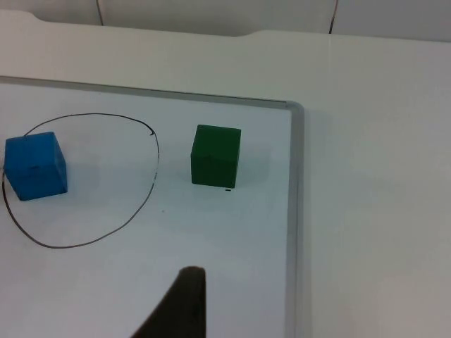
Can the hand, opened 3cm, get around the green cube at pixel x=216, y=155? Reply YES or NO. NO
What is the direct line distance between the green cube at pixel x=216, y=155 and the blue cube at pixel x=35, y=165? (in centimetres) About 18.1cm, straight-line.
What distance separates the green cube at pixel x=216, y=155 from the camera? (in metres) The green cube at pixel x=216, y=155 sits about 0.447m away.
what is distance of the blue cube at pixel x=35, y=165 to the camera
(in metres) It's about 0.432m away.
